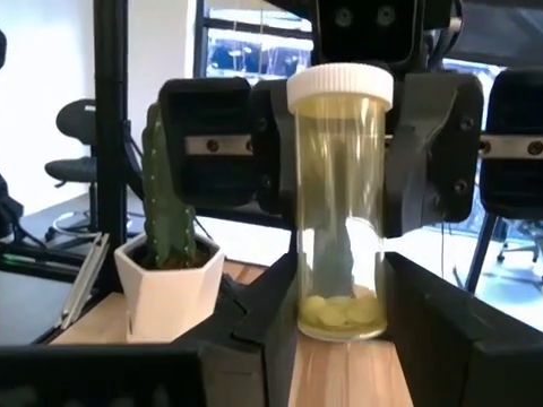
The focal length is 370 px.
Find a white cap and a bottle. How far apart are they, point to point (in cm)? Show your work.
White cap: pixel (364, 79), depth ≈ 9.1 cm
Bottle: pixel (339, 92), depth ≈ 9.0 cm
Gap in the image plane ≈ 0.7 cm
Depth gap = 9.1 - 9.0 = 0.1 cm
Straight-line distance = √(gap in the image plane² + depth gap²) = √(0.7² + 0.1²) = 0.7 cm
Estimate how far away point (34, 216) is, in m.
2.785
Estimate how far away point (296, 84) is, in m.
0.093
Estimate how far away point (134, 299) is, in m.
0.483
